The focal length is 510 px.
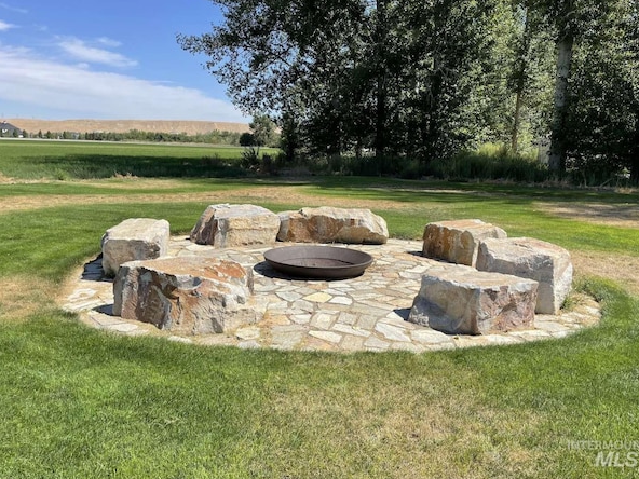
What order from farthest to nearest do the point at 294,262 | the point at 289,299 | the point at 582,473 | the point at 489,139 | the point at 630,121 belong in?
the point at 489,139 > the point at 630,121 > the point at 294,262 > the point at 289,299 > the point at 582,473

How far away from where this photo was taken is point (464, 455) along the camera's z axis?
2.57 m

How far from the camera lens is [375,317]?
183 inches

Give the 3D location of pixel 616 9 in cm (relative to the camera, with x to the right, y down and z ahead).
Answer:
(1086, -842, 1829)

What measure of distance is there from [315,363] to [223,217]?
4.20 metres

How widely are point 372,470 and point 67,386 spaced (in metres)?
1.95

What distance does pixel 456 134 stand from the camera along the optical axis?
72.8 feet

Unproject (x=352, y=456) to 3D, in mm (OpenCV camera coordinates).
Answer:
(165, 1086, 2547)

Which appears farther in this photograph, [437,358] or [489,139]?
[489,139]

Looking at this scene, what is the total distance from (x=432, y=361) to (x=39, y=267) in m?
4.77

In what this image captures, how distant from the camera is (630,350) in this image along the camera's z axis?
3.95 meters

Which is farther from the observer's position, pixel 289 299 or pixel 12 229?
pixel 12 229

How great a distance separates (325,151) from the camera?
80.9ft

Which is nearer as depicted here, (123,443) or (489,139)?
(123,443)

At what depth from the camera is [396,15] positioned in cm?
2142

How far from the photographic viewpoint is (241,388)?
3201 mm

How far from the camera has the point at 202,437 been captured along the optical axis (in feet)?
8.76

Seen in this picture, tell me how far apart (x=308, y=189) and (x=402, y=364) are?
12.3 m

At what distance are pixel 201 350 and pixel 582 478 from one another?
8.37 feet

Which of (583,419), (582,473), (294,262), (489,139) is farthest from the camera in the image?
(489,139)

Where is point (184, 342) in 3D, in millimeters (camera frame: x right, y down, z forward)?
(-1043, 794, 3934)

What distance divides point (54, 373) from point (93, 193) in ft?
37.2

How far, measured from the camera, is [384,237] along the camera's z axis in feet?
25.8
